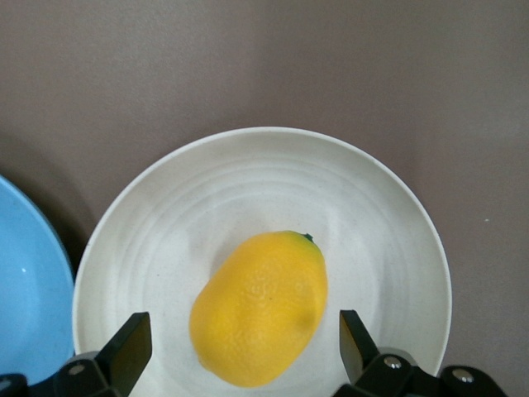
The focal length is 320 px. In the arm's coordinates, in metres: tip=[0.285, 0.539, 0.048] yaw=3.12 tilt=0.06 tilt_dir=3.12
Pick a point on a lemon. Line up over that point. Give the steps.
Lemon: pixel (258, 312)
Going straight down, the gripper lands at: (245, 316)
Gap right in the picture ≈ 0.006 m
Gap up in the picture ≈ 0.006 m
Picture right, in the arm's axes = (cos(yaw), sin(yaw)) = (cos(3.12), sin(3.12)) = (-1.000, 0.022)
Picture up, in the arm's axes = (-sin(yaw), cos(yaw)) = (-0.022, -1.000)
Move = gap right × picture right + gap up × picture up = 0.006 × (-1.000, 0.022) + 0.006 × (-0.022, -1.000) = (-0.006, -0.006) m
Target = tip + move = (0.285, 0.539) + (-0.006, -0.006) = (0.279, 0.533) m
Distance to move = √((-0.006)² + (-0.006)²) = 0.008 m
Already lined up (within 0.02 m)? 0.008 < 0.02, so yes
